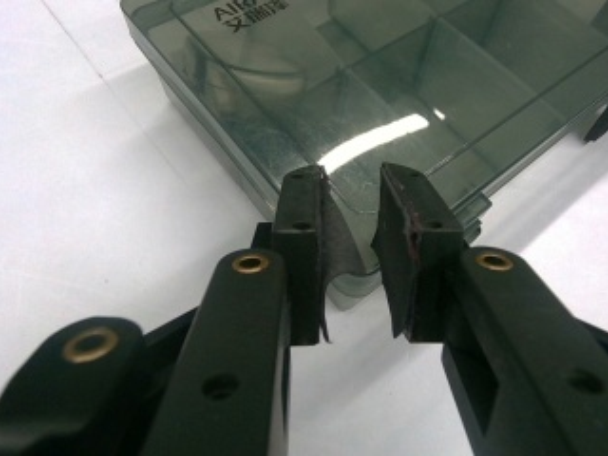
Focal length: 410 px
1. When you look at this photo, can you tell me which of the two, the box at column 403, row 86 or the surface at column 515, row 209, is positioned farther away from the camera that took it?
surface at column 515, row 209
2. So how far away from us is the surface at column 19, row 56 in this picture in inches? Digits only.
8.0
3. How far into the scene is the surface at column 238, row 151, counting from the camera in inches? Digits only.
5.2
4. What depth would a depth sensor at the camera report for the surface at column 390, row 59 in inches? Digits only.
6.0
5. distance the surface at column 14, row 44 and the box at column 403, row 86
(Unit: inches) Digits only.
7.4
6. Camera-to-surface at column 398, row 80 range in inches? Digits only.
5.8
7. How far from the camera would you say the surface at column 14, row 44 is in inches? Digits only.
8.1
